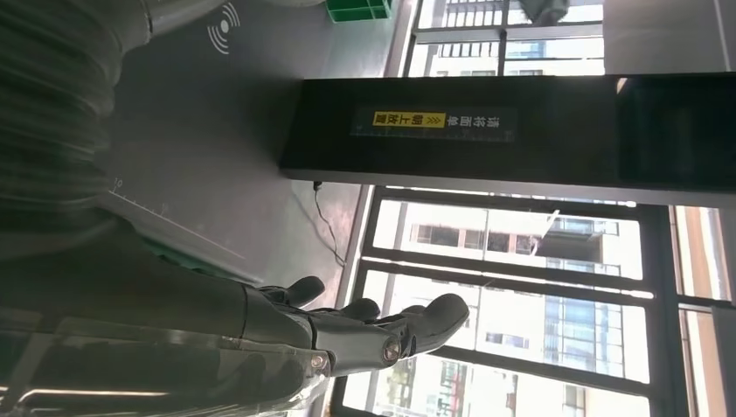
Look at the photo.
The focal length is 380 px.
pixel x=159, y=182 depth	12.6 in
pixel x=243, y=176 depth	17.2 in
lens-to-pixel x=531, y=186 distance	16.5 in
pixel x=378, y=163-pixel x=385, y=246 closer to camera	Pixel x=378, y=163
real distance pixel x=243, y=176 to pixel x=159, y=182	4.8 in
